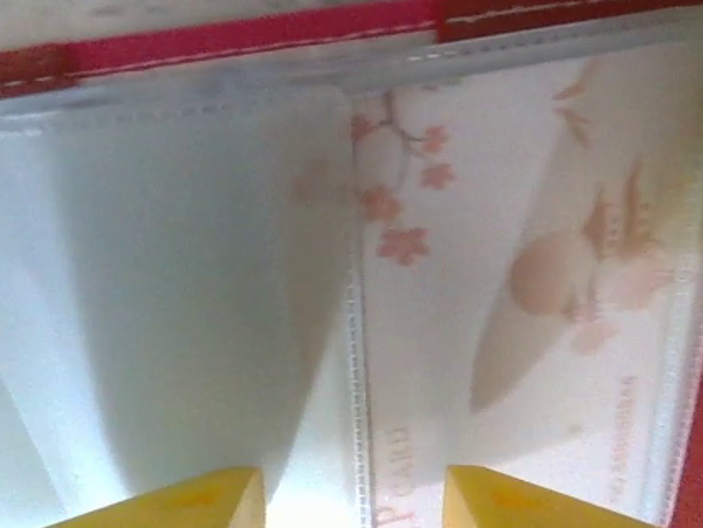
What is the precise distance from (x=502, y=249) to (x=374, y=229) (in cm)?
1.8

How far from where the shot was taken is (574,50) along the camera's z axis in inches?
3.19

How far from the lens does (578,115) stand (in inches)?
3.29

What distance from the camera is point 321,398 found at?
0.09 metres

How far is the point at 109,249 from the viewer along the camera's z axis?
0.254 feet

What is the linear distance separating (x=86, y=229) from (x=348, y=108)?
0.112 ft

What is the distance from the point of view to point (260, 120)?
0.245 feet

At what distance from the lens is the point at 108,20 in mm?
75

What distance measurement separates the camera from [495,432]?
103mm

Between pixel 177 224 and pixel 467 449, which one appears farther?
pixel 467 449

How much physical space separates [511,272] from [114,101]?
5.6cm

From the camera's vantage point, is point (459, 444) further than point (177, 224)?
Yes

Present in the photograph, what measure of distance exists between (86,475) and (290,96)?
61 millimetres

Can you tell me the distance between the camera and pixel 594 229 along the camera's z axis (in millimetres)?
91

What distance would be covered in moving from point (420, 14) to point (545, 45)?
0.63 inches

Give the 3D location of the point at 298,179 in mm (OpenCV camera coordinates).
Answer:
(-6, -10, 78)

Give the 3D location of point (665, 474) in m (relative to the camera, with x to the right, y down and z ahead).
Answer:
(0.056, 0.038, 0.116)

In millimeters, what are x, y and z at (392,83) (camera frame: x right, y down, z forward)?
(5, -22, 78)

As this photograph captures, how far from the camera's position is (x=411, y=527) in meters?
0.11
